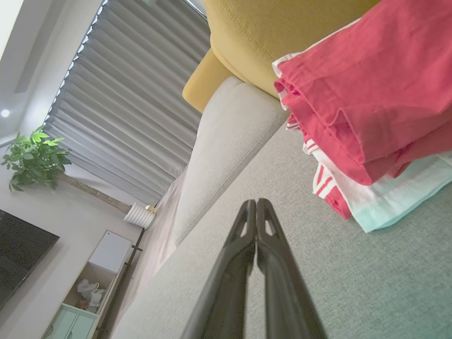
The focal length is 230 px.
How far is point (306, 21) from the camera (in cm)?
44.4
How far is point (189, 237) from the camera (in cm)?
47.9
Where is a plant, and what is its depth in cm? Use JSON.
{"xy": [35, 160], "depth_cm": 279.4}
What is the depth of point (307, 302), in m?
0.06
